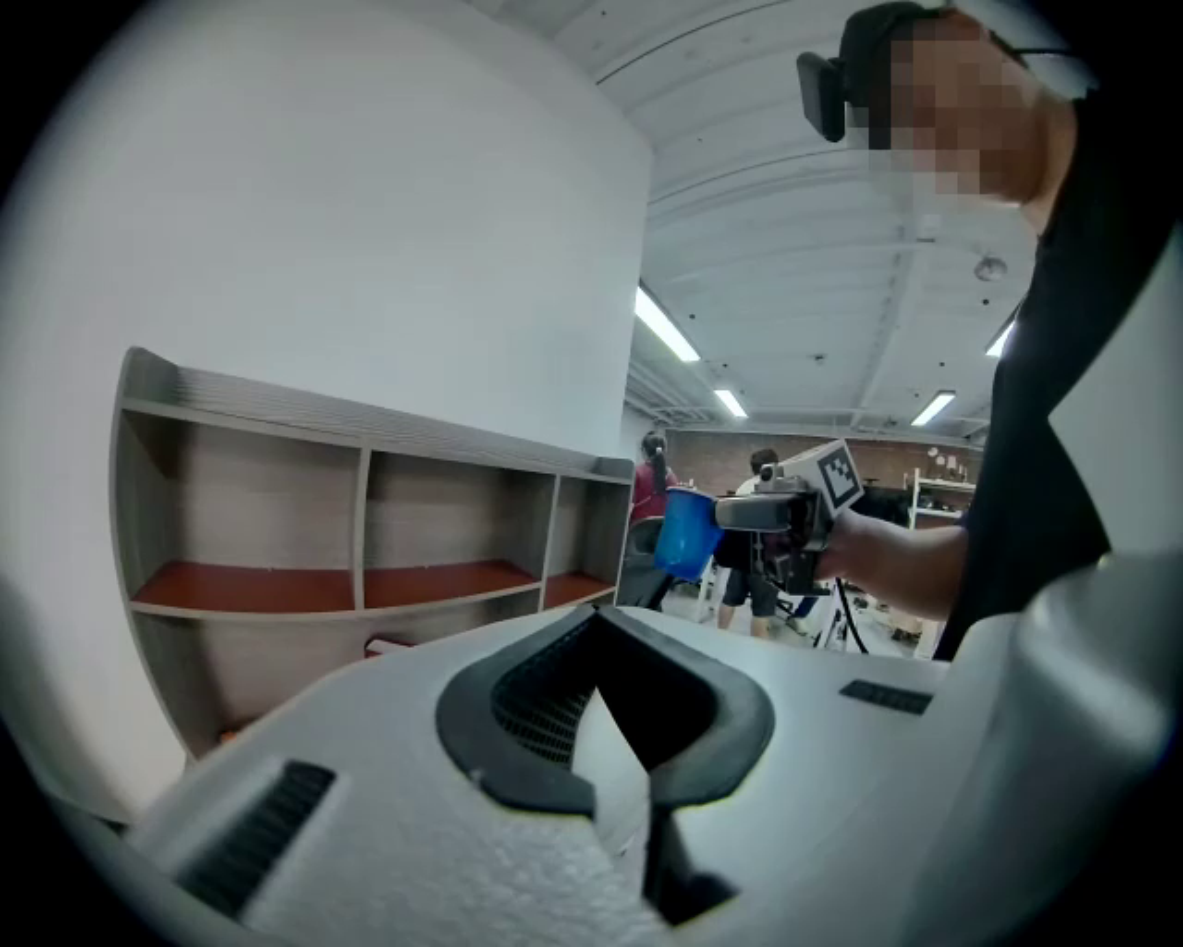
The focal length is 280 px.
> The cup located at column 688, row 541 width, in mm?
51 millimetres
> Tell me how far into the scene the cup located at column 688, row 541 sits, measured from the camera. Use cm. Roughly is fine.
23 centimetres
